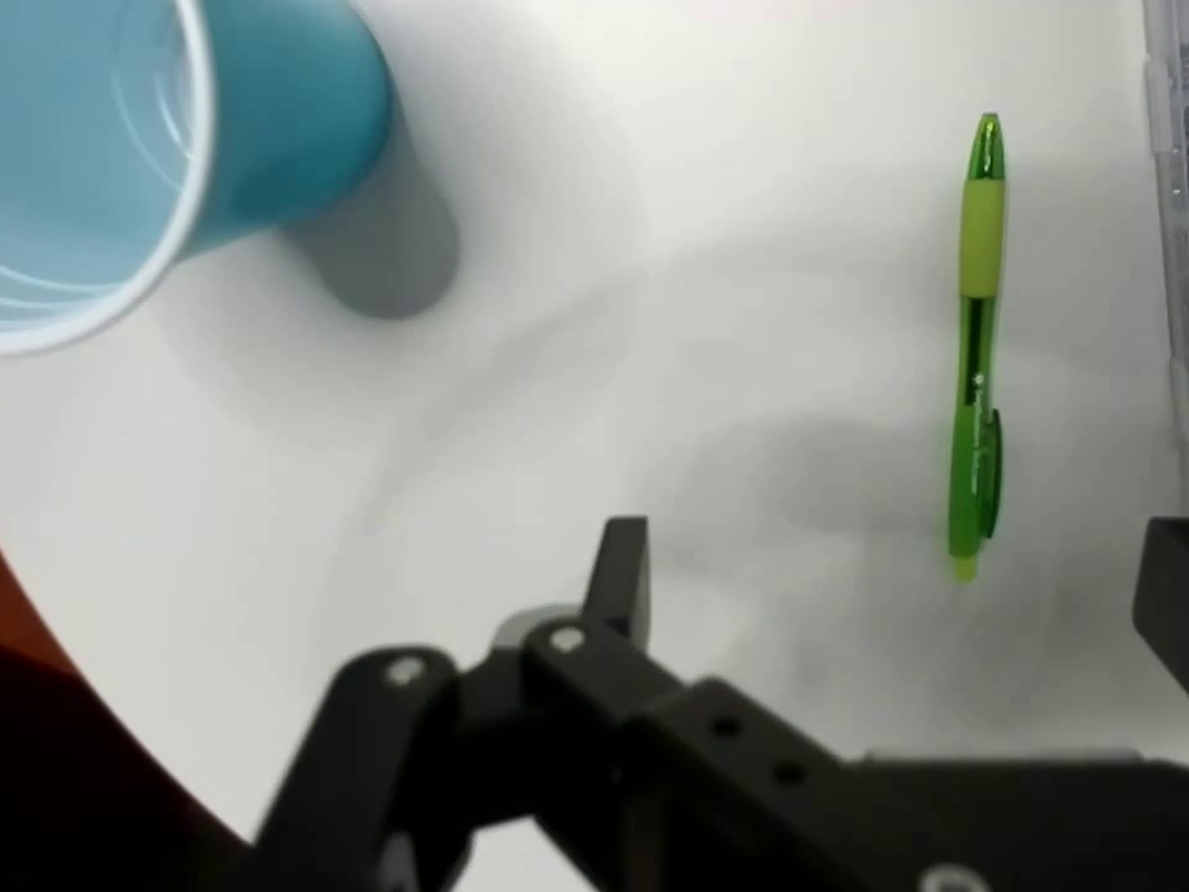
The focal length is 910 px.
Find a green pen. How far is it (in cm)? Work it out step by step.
Pixel: (976, 335)
Edges: (971, 578), (989, 112)
Size in the image = √((989 − 971)² + (578 − 112)²) = 466 px
Actual size ≈ 13.5 cm
Depth = focal length × actual size / size in the image = 910 × 13.5 / 466 = 26.4 cm
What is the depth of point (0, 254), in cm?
17.7
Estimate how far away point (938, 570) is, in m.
0.283
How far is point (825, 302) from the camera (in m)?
0.258
